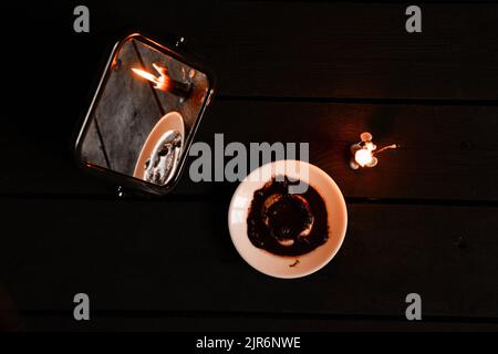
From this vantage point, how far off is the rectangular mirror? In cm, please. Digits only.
95

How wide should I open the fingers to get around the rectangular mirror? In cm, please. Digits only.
15

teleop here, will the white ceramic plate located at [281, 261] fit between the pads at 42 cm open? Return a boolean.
true

